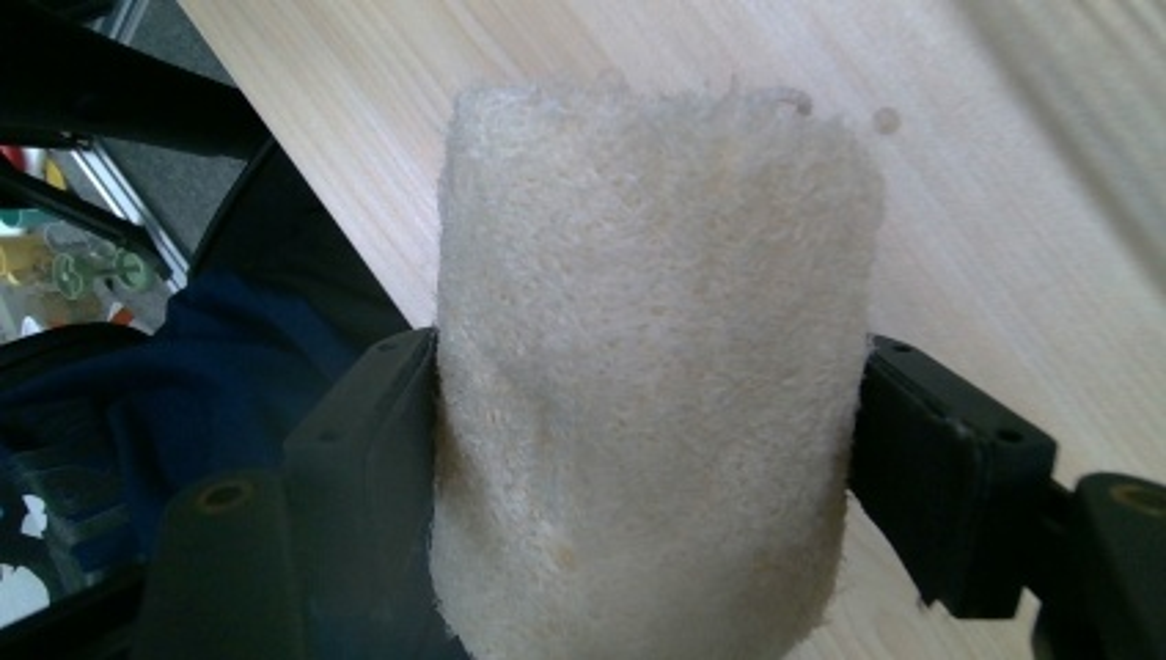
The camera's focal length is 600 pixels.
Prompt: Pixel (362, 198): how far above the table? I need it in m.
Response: Its height is 0.000m.

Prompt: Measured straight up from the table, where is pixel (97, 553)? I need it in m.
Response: It's 0.023m up.

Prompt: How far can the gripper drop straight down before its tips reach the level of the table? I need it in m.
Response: I'd estimate 0.065m.

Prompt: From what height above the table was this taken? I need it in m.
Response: It's 0.168m up.

